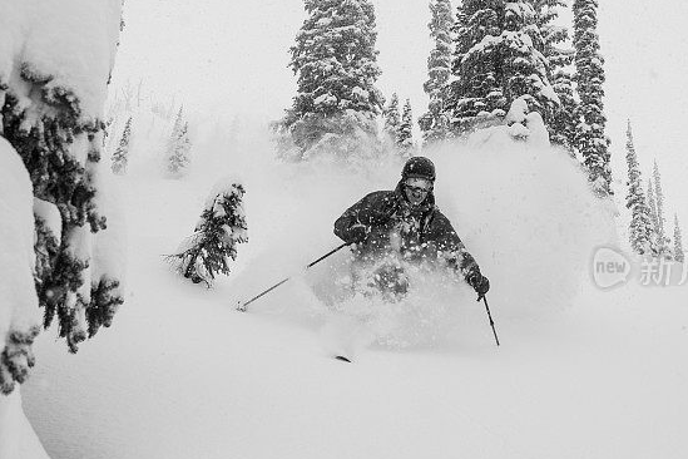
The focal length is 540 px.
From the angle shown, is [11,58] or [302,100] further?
[302,100]

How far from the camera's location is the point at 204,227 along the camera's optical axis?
8269 mm

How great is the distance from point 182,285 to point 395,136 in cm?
2618

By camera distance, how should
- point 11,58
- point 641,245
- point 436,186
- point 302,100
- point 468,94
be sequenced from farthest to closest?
point 641,245 > point 302,100 > point 468,94 > point 436,186 > point 11,58

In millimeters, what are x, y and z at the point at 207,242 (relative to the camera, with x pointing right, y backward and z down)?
(-2016, -8072, 211)

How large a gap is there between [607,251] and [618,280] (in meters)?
2.23

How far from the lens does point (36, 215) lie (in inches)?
91.8

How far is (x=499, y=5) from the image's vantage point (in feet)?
52.0

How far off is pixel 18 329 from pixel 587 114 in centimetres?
2764

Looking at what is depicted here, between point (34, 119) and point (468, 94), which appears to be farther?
point (468, 94)

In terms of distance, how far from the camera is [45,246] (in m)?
2.33

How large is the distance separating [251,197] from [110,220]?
66.2ft

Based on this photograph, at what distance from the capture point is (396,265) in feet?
23.3

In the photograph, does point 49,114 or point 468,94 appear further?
point 468,94

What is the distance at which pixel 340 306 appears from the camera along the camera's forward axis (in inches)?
277

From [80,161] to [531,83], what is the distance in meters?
14.8

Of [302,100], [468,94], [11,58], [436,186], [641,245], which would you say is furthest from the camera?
[641,245]

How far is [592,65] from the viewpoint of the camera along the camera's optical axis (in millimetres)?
26158

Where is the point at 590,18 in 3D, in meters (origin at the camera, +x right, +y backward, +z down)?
(12.02, -26.23, -10.20)

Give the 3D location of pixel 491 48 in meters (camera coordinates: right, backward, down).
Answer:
(4.26, -15.54, -5.15)

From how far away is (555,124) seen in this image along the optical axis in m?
17.0

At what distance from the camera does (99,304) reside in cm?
280

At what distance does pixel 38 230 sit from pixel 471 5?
17.1 meters
